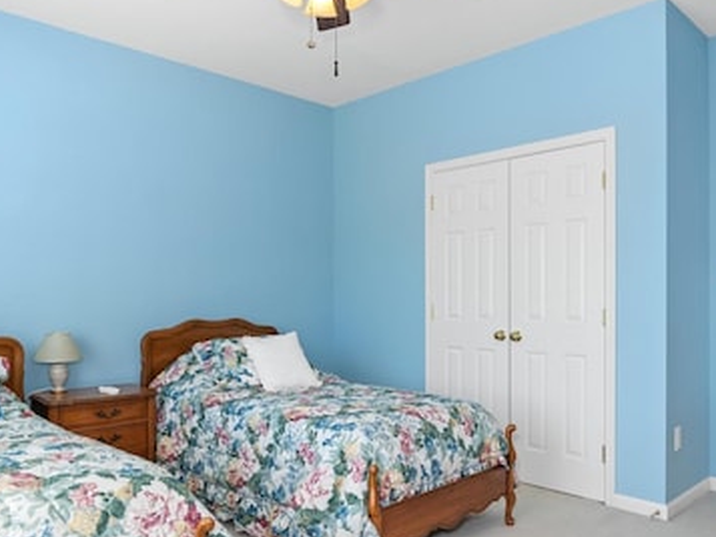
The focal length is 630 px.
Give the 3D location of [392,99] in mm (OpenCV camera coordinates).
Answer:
(260, -1291, 4933)

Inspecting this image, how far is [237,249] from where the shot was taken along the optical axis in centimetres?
462

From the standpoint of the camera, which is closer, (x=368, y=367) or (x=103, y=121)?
(x=103, y=121)

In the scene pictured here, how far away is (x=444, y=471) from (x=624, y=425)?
129cm

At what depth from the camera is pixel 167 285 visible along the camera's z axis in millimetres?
4232

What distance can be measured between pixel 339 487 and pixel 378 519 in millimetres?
203

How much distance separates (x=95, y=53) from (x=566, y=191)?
3.00 m

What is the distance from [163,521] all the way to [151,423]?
1.84 meters

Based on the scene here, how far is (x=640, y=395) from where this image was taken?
3506 mm

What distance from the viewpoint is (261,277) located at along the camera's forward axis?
4775 mm

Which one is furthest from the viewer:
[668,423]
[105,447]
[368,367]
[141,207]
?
[368,367]

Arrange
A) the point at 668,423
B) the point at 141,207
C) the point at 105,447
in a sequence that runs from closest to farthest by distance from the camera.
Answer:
the point at 105,447
the point at 668,423
the point at 141,207

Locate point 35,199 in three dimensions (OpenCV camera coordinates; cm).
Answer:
(-186, -39, 366)

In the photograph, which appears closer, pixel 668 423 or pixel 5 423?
pixel 5 423

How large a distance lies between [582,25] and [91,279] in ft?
10.9

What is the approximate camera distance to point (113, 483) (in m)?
1.89

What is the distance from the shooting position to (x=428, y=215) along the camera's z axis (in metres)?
4.66

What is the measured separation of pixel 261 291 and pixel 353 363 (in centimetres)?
100

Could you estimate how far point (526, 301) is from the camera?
4059mm

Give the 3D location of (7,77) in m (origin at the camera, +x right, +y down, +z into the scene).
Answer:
(-1.96, -1.06, 3.58)

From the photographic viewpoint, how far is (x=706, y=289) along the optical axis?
3.91 metres

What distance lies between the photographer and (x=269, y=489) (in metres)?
2.89

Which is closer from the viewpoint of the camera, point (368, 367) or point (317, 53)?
point (317, 53)
